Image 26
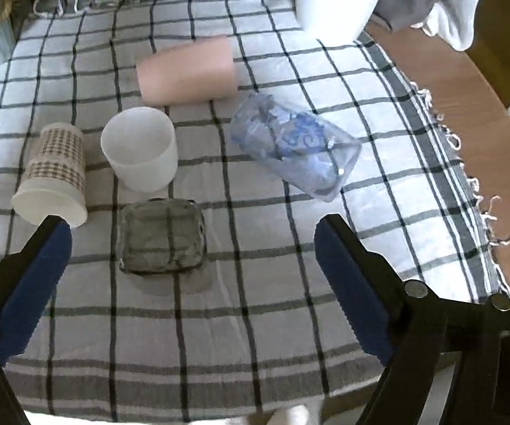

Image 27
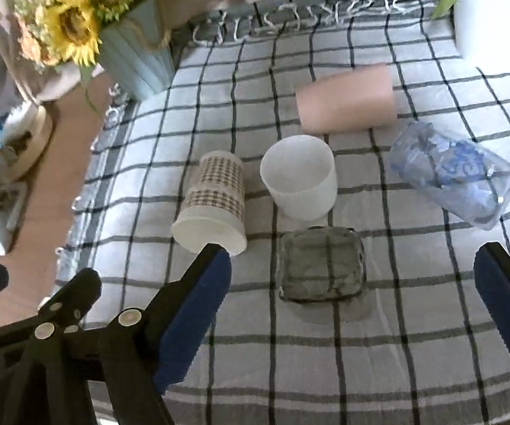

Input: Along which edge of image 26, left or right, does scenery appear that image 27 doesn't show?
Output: right
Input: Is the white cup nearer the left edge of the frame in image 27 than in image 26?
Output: no
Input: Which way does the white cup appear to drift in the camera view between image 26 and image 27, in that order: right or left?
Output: right
